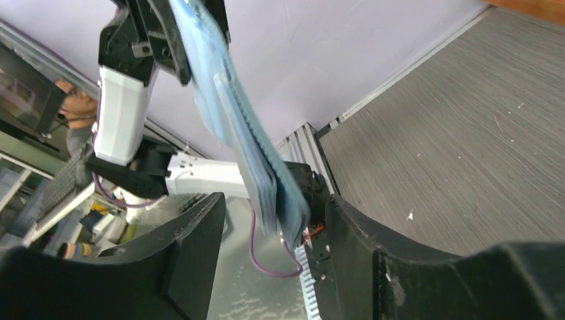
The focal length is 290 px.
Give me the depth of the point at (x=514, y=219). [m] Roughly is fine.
0.38m.
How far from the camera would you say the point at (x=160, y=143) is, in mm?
517mm.
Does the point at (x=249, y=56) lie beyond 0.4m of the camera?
Yes.
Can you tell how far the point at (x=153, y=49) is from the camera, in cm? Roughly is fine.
22cm.
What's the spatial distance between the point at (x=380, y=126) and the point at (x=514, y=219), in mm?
311mm.
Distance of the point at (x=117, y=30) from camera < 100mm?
No.
